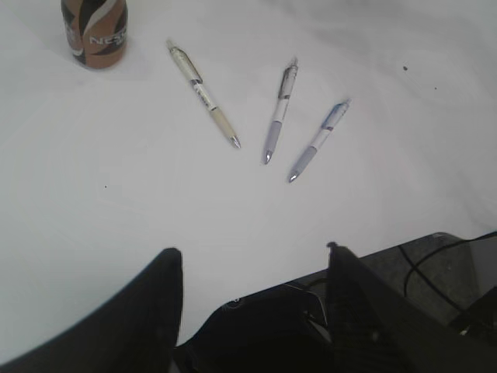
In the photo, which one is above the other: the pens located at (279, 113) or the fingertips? The pens located at (279, 113)
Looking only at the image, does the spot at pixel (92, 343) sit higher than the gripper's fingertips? No
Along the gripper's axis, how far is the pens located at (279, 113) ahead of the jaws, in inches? 14.4 inches
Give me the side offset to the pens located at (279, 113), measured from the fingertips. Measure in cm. Right 3.3 centimetres
